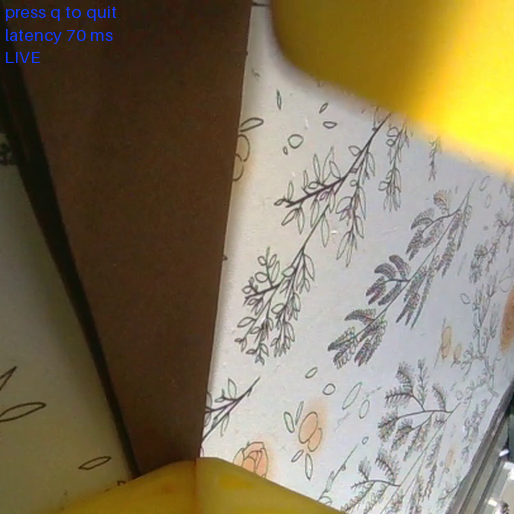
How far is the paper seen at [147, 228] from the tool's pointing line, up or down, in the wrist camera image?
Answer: 4.9 cm up
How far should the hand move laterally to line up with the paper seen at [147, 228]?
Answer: 0.8 cm to the left
